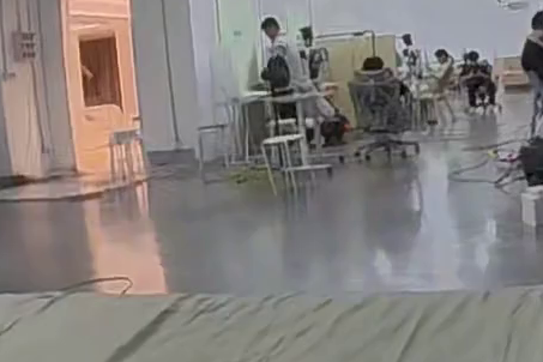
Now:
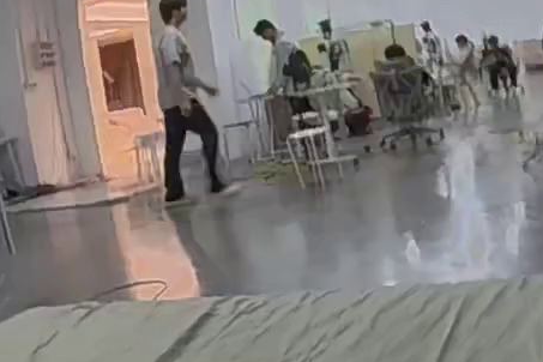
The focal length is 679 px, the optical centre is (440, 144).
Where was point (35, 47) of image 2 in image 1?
[16, 37]
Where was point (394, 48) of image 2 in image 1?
[373, 59]
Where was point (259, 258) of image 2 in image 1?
[229, 261]
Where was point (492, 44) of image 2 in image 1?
[471, 61]
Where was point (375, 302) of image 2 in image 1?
[337, 307]
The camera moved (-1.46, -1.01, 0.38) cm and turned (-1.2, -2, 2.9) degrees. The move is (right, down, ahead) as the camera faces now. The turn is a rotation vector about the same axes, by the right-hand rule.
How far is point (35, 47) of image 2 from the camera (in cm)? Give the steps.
In image 1: (16, 37)
Lens distortion: too large to triangulate
Depth by eye ≈ 710.6 cm
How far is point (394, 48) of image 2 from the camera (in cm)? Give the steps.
In image 1: (373, 59)
Lens distortion: small
Without the rotation = (373, 59) rotated by (1.2, 2, -2.9) degrees = (392, 48)
Disparity in x = 392 − 394 = -2 px, too small to triangulate
Depth by eye ≈ 679.0 cm
